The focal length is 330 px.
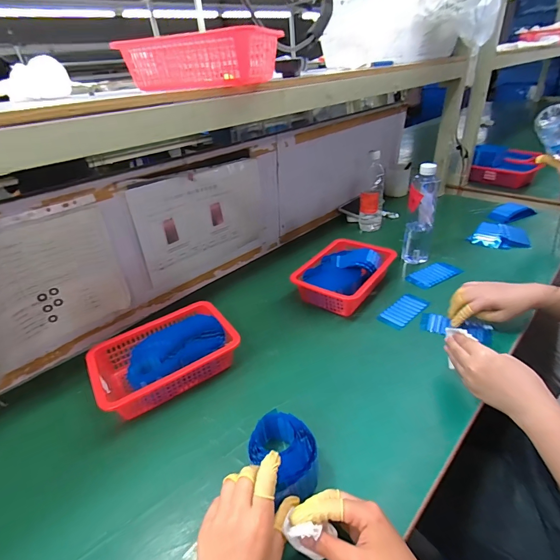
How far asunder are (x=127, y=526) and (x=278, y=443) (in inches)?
8.03

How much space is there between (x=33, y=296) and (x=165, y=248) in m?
0.239

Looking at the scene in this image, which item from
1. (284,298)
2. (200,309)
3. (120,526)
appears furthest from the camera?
(284,298)

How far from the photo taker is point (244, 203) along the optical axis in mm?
791

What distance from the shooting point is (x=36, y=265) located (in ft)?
1.748

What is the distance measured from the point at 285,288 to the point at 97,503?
1.676 feet

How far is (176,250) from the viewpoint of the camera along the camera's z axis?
2.322 ft

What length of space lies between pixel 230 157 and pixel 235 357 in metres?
0.424

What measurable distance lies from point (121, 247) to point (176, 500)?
1.402ft

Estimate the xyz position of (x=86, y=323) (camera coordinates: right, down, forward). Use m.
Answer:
(-0.369, 0.083, 0.635)

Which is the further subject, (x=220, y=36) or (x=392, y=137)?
(x=392, y=137)

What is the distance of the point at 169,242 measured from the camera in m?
0.690

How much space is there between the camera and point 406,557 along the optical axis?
0.298 meters

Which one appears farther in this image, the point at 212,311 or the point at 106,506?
the point at 212,311

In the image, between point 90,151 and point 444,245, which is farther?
point 444,245

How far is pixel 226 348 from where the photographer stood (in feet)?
1.811

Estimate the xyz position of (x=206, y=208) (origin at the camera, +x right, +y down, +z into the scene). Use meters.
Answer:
(-0.161, -0.155, 0.724)

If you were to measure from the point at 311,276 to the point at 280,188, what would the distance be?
0.970 feet

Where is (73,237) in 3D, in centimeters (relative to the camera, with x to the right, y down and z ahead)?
(-34.3, -7.0, 55.3)

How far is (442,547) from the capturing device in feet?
1.952

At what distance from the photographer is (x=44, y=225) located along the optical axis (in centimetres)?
51.6

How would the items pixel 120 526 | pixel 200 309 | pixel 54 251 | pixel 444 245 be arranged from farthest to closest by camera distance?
pixel 444 245 > pixel 200 309 > pixel 54 251 > pixel 120 526

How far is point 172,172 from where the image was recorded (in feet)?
2.085
